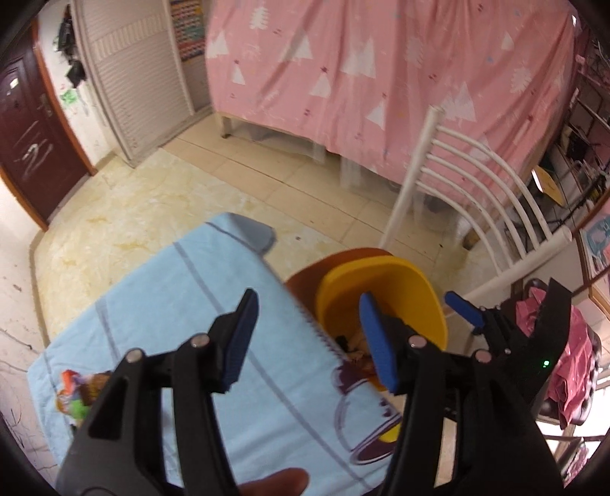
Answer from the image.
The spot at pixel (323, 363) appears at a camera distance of 0.22 m.
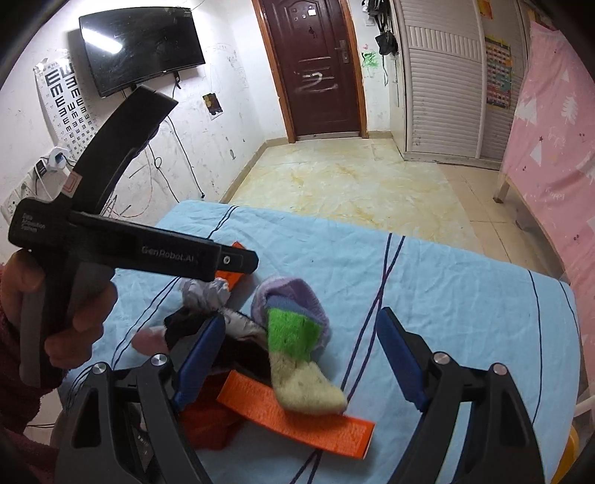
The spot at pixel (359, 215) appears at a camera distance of 1.39 m.
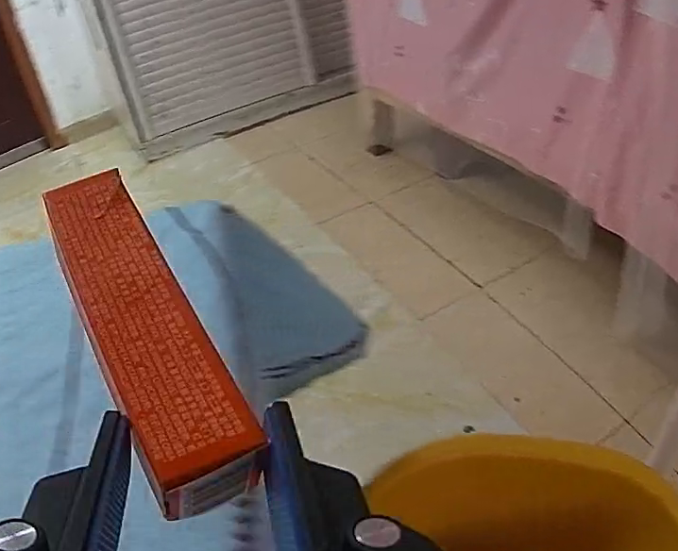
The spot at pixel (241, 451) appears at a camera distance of 0.11 m.
